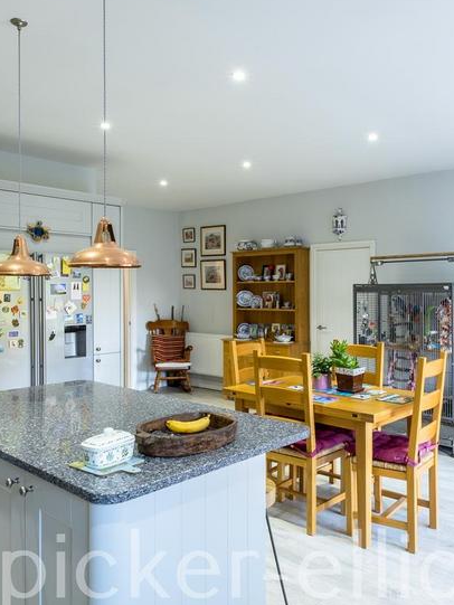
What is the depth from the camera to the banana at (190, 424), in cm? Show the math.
Edges: (165, 426), (211, 420)
Physical size across the view ≈ 16.6 cm
Apparent size = √((211 - 165)² + (426 - 420)²) = 46 px
Focal length ≈ 530 px
Depth = focal length × physical size / apparent size = 530 × 16.6 / 46 = 191.3 cm
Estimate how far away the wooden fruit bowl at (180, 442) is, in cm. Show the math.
Edges: (135, 441), (237, 428)
Physical size across the view ≈ 34.7 cm
Apparent size = √((237 - 135)² + (441 - 428)²) = 103 px
Depth = focal length × physical size / apparent size = 530 × 34.7 / 103 = 178.6 cm
